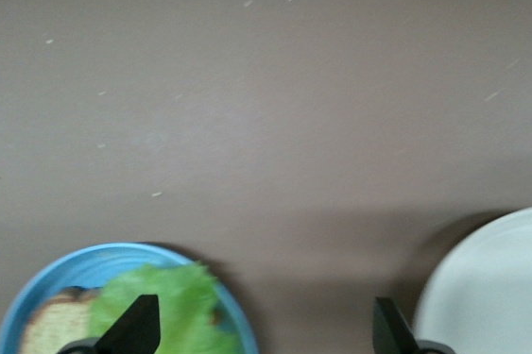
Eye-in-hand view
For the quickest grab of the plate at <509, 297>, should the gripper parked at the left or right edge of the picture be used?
right

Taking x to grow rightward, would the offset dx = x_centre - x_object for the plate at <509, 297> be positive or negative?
negative

